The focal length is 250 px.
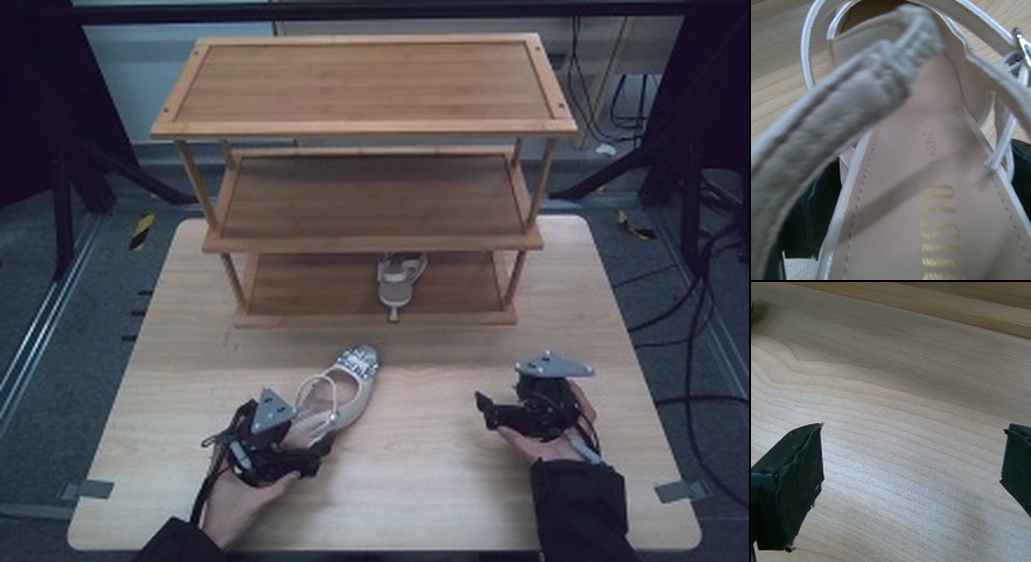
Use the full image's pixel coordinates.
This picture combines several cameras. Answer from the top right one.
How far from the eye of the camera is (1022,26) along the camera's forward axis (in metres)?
0.20

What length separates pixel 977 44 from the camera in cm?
18.8

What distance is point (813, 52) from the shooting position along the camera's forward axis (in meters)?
0.17

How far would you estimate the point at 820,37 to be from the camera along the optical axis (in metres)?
0.18

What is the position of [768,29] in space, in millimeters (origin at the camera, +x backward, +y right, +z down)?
(-183, -90, -80)

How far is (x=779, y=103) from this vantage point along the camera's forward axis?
15.1cm

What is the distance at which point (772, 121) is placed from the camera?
0.14 metres

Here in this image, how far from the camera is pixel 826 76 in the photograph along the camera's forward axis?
0.536 feet

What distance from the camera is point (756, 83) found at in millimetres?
157

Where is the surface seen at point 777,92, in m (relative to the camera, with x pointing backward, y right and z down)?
(-0.155, -0.070, -0.029)

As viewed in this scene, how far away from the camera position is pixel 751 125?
0.14 metres
